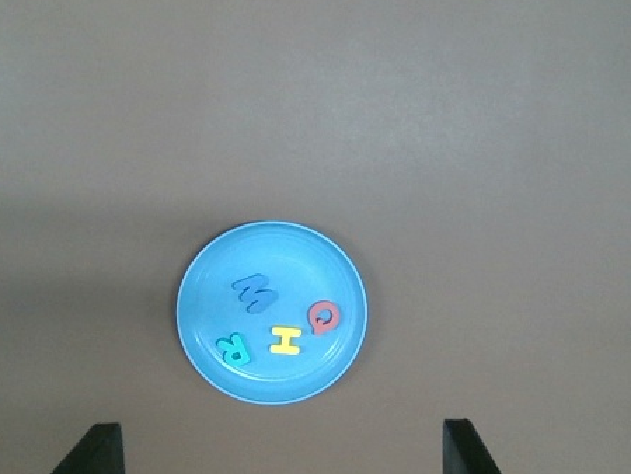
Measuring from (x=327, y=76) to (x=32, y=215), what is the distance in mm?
335

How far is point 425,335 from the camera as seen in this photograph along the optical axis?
0.600m

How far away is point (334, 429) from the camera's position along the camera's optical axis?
2.002ft

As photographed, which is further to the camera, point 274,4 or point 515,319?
point 515,319

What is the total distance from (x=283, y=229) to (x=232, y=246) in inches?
2.24

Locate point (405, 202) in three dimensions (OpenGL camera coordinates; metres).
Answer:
(0.096, 0.037, -0.578)

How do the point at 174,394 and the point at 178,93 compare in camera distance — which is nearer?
the point at 178,93

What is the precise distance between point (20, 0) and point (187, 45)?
0.548 feet

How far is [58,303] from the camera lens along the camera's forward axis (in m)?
0.573

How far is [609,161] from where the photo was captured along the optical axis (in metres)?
0.584

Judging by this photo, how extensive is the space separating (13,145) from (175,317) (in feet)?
0.791

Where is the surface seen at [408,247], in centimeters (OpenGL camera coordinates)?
(10.1, -1.1, -58.5)

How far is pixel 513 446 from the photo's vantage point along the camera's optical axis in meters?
0.625

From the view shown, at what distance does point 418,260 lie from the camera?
0.588 meters

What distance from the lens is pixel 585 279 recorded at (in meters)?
0.602

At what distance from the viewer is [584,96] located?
0.573 m

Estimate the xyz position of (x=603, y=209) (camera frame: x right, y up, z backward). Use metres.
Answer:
(0.317, 0.030, -0.591)

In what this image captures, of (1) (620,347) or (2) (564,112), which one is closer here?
(2) (564,112)

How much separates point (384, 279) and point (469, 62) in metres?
0.245

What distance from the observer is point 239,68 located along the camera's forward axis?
54.9 cm
